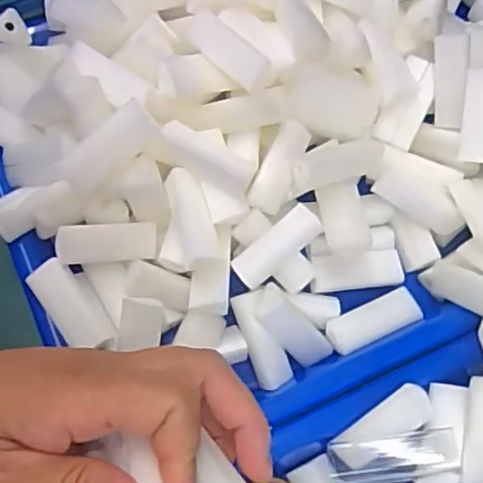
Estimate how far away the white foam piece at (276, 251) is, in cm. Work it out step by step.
Edges: (240, 280), (314, 213)
Physical size ≈ 4.8 cm
Size in pixels = √((314 − 240)² + (280 − 213)²) = 100 px
Focal length ≈ 630 px
Distance from the camera = focal length × physical size / size in pixels = 630 × 4.8 / 100 = 30.2 cm
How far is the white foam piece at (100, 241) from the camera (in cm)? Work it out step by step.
Edges: (55, 246), (157, 241)
Physical size ≈ 4.8 cm
Size in pixels = √((157 − 55)² + (246 − 241)²) = 102 px
Distance from the camera = focal length × physical size / size in pixels = 630 × 4.8 / 102 = 29.6 cm
